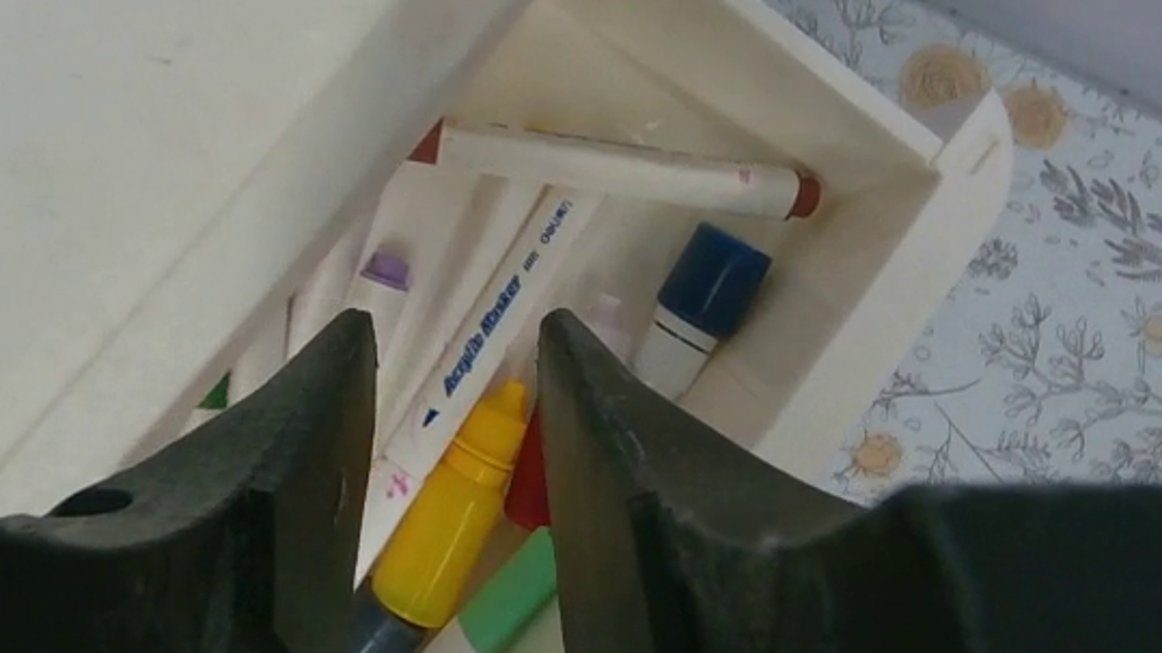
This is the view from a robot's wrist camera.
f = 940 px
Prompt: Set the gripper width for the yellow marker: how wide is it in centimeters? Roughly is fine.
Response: 2 centimeters

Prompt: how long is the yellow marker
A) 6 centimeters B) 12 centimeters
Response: A) 6 centimeters

